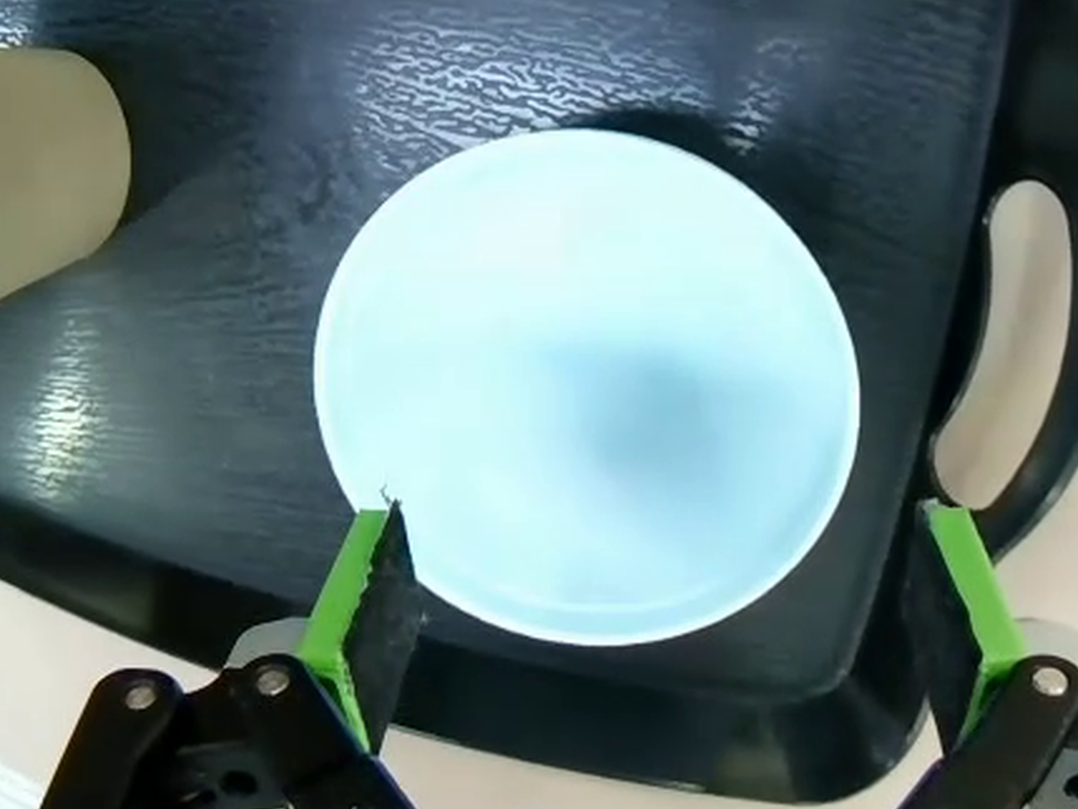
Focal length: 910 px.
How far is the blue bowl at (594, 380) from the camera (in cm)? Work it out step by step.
True span ≈ 11.3 cm
Edge pixels: (395, 192), (782, 580)
Apparent span = √((782 − 395)² + (580 − 192)²) = 548 px
Depth = focal length × true span / apparent span = 910 × 11.3 / 548 = 18.8 cm
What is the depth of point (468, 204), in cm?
17.5
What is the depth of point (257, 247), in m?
0.241
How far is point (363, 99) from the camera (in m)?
0.226
